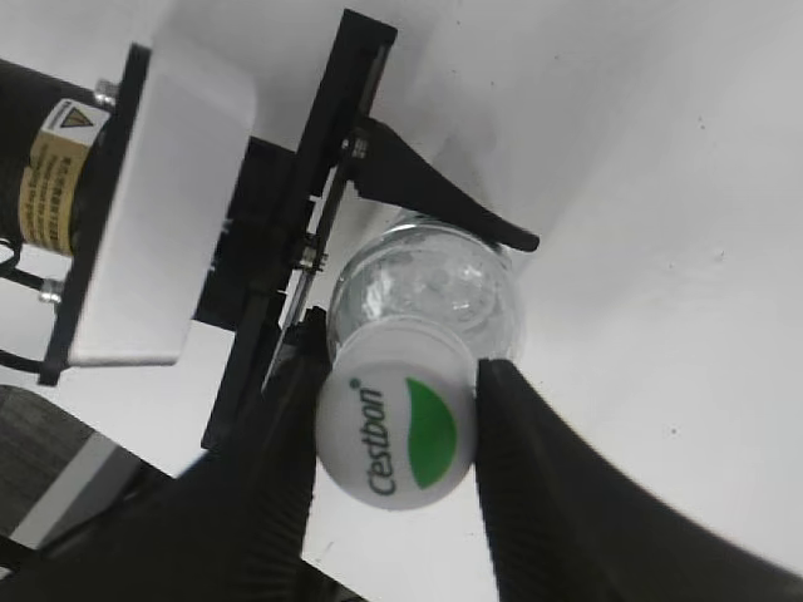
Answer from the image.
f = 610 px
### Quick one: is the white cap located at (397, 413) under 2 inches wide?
Yes

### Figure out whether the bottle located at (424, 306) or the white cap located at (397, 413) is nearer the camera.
white cap

